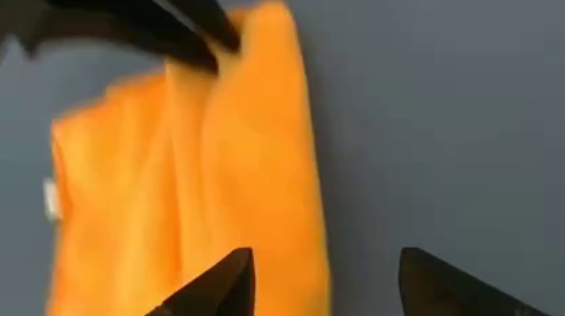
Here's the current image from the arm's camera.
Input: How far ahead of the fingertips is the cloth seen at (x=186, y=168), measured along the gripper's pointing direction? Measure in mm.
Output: Still 79 mm.
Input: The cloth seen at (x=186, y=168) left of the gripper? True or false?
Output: True.
